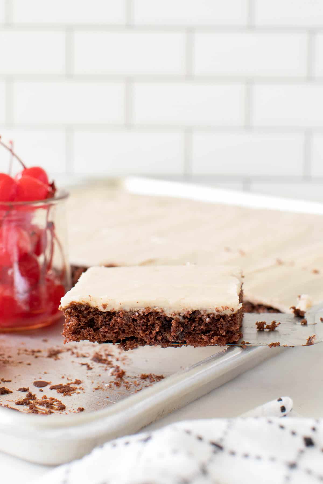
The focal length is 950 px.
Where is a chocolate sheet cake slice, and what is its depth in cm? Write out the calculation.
Location: (155, 305)
Opposite edges: (61, 308), (241, 302)
Span in pixels = √((241 - 61)² + (308 - 302)²) = 180 px
Physical span ≈ 7.2 cm
Depth = focal length · physical span / span in pixels = 950 · 7.2 / 180 = 38.0 cm
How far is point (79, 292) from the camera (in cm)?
38.3
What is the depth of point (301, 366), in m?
0.397
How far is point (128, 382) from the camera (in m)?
0.381
